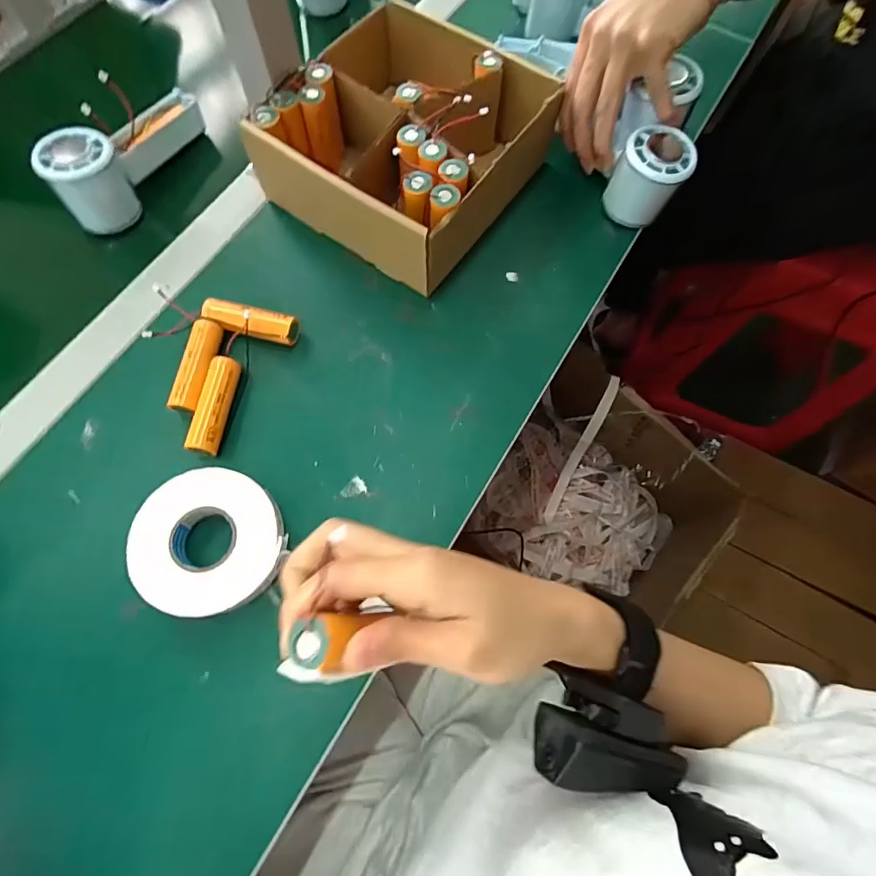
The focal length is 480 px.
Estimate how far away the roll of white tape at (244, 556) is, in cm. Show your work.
Opposite edges: (125, 544), (286, 544)
Physical size ≈ 10.9 cm
Apparent size = 286 − 125 = 161 px
Depth = focal length × physical size / apparent size = 480 × 10.9 / 161 = 32.5 cm
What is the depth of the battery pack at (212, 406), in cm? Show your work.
Opposite edges: (228, 357), (200, 453)
Physical size ≈ 7.4 cm
Apparent size = √((228 − 200)² + (453 − 357)²) = 100 px
Depth = focal length × physical size / apparent size = 480 × 7.4 / 100 = 35.5 cm
